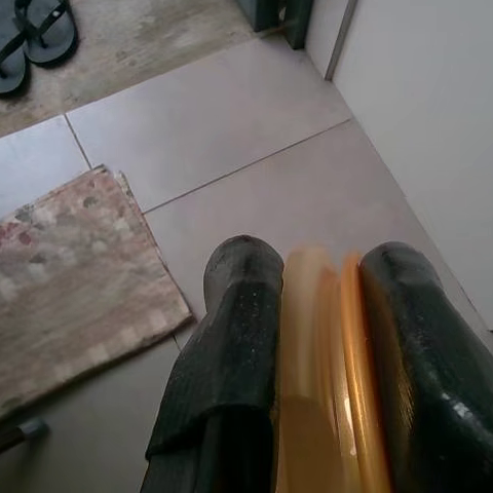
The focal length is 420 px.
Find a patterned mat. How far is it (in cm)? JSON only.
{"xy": [57, 278], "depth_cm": 70.1}
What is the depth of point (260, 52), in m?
0.86
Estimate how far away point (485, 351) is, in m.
0.07
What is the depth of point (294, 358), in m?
0.08
